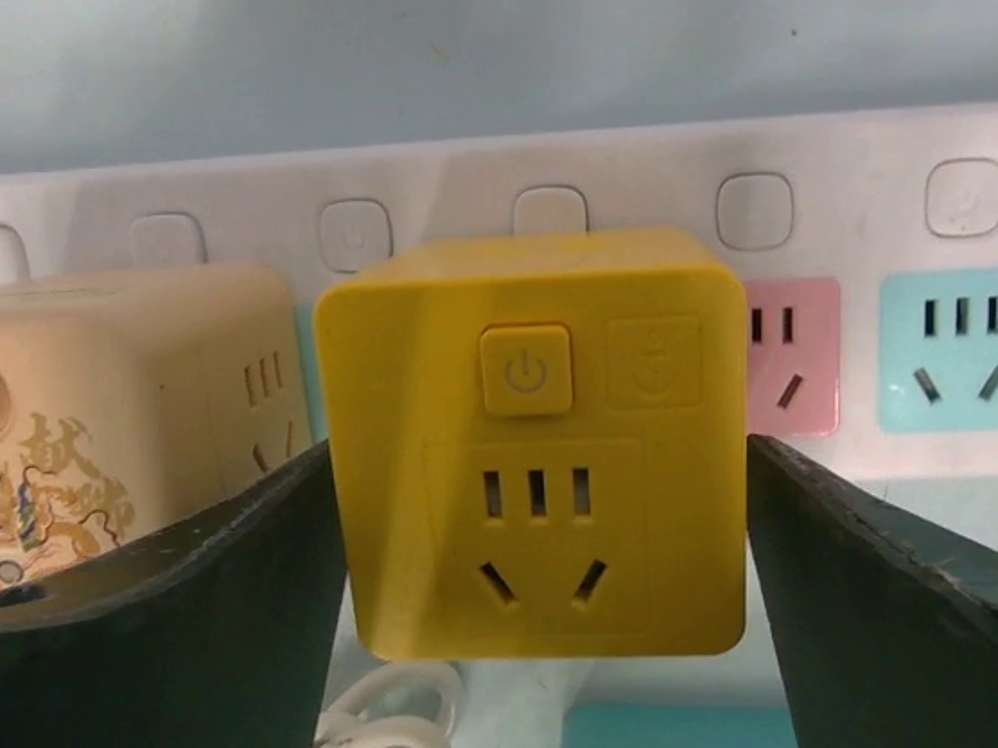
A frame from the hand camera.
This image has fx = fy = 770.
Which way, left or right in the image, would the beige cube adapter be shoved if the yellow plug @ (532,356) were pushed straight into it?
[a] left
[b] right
a
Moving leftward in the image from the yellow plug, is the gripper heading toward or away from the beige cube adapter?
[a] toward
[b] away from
a
